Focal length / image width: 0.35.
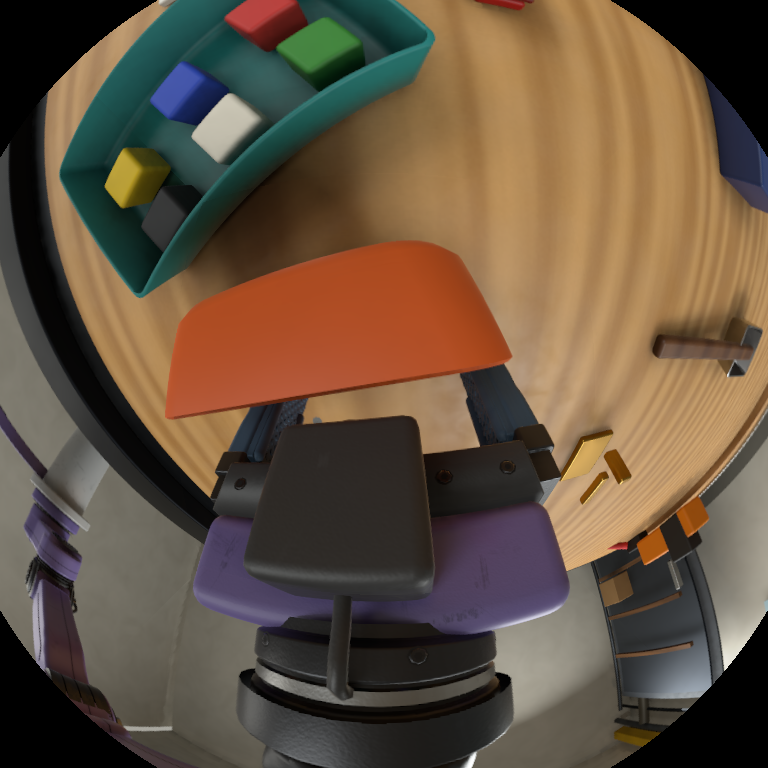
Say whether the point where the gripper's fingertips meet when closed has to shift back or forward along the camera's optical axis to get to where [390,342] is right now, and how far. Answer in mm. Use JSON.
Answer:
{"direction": "back", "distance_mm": 105}

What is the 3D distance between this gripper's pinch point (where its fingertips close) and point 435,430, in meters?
0.086

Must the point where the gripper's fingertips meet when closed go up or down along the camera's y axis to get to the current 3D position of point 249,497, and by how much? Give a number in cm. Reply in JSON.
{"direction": "down", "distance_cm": 4.5}

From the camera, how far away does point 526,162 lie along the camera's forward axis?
9.4 centimetres

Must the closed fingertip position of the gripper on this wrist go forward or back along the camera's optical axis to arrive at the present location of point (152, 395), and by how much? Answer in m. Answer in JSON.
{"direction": "forward", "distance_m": 0.035}

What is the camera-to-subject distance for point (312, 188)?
10.8 cm

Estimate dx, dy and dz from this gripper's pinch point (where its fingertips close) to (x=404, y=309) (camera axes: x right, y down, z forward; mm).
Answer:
(6, -4, -104)

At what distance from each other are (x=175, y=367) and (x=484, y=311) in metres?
0.085

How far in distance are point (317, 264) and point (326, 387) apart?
0.099 feet

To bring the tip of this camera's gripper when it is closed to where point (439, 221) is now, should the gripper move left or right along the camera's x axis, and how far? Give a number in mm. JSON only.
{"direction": "right", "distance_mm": 31}

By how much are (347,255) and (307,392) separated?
0.109ft

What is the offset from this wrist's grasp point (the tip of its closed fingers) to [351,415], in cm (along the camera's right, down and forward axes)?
(-2.2, 3.5, 4.5)

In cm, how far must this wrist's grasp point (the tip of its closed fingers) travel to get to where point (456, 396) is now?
6.8

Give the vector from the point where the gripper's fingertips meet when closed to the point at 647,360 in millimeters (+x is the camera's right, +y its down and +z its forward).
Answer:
(254, -11, 10)

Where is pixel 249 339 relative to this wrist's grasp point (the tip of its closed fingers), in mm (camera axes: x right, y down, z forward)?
(-30, 1, -100)

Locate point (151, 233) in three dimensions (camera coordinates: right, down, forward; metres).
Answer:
(-0.119, -0.077, 0.085)

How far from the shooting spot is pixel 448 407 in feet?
0.649

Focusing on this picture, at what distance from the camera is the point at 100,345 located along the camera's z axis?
0.509 ft

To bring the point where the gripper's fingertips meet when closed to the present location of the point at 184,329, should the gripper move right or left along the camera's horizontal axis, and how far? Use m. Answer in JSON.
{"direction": "left", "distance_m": 0.056}

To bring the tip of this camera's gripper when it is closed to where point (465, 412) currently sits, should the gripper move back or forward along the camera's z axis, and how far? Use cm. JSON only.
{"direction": "forward", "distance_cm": 4.3}
